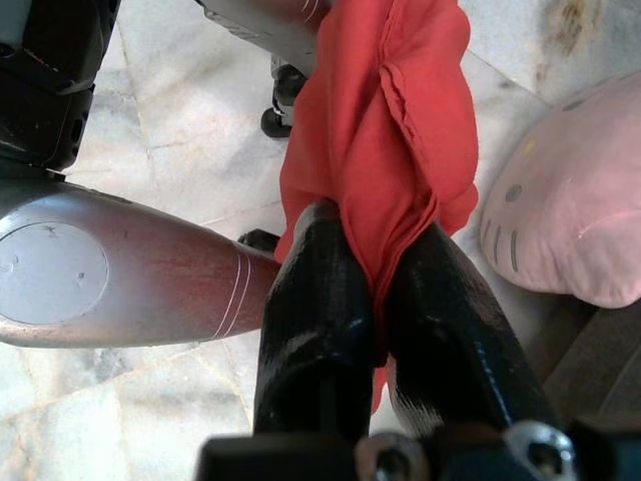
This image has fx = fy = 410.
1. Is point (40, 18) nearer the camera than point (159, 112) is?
Yep.
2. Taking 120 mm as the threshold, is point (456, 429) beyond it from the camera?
Nope.
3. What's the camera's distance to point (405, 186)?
Approx. 67 mm.
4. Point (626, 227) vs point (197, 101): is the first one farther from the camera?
Nope.
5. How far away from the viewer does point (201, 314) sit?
Approx. 283 mm.
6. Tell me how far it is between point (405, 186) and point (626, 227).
Approx. 600 mm.
